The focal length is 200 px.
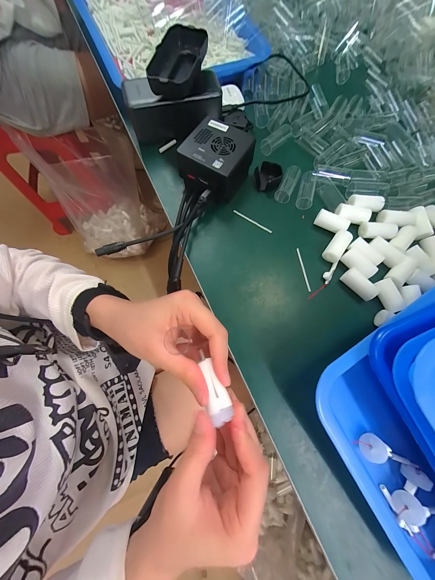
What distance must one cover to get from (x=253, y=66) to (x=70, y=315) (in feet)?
1.557

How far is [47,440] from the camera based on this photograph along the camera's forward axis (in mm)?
200

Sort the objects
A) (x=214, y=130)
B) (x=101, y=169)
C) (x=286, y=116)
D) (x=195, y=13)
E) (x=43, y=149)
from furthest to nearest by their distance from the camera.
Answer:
(x=101, y=169) → (x=43, y=149) → (x=195, y=13) → (x=286, y=116) → (x=214, y=130)

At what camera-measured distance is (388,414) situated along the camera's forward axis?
0.616ft

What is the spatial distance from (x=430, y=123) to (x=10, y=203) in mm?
1978

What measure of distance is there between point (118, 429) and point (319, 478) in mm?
268

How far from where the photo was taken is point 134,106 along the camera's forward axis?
27.4 centimetres

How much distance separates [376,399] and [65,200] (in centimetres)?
102.5

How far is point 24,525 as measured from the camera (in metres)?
0.151

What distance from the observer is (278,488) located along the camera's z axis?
484mm

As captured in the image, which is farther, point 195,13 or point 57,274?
point 195,13

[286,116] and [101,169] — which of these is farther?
[101,169]

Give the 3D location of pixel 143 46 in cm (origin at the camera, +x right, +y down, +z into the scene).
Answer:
(-12.8, -42.1, 37.2)

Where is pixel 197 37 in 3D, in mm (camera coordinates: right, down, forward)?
(-26, -339, 286)

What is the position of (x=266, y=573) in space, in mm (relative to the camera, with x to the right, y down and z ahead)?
(154, 882, 572)

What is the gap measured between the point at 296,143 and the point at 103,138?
2.263ft

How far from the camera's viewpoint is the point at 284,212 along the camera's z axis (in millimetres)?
282

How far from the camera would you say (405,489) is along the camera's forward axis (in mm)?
163

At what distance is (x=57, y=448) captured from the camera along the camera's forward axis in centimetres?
20.1

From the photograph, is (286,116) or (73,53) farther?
(73,53)

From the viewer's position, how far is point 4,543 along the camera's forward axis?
0.137 metres

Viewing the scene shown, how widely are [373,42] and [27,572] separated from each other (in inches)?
35.05

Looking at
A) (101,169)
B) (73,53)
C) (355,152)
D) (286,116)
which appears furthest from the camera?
(101,169)
